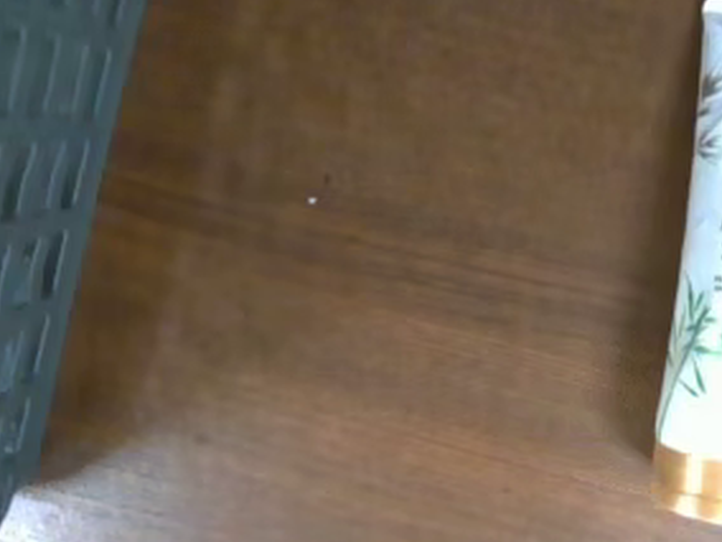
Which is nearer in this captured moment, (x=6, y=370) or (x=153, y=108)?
(x=6, y=370)

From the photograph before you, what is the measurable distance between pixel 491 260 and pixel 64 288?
18.9 centimetres

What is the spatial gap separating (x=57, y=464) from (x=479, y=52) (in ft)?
0.911

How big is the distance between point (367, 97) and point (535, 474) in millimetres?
186

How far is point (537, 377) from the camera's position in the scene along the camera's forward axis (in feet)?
1.206

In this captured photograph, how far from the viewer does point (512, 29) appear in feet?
1.158

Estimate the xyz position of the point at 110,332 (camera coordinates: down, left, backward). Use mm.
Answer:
(29, 114, -405)

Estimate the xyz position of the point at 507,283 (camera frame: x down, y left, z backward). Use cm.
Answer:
(0.6, -6.6, -36.5)

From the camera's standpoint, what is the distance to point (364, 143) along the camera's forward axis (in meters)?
0.371

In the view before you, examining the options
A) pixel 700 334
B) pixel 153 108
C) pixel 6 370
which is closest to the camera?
pixel 700 334

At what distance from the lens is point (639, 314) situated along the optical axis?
1.165 feet

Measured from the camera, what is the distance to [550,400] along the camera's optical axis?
368 mm

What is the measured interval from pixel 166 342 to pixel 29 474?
0.094 metres

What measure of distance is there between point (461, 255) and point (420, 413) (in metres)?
0.076

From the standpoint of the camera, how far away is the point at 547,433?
37.0cm

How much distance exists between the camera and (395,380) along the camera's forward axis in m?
0.381

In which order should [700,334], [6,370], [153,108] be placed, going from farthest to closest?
[153,108] > [6,370] > [700,334]

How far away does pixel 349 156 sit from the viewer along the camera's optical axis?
37.3cm

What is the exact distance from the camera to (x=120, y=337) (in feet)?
1.327

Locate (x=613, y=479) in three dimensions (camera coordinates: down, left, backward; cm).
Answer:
(9.6, -11.7, -36.6)

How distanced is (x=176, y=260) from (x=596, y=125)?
19.8cm

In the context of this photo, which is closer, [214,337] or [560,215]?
[560,215]
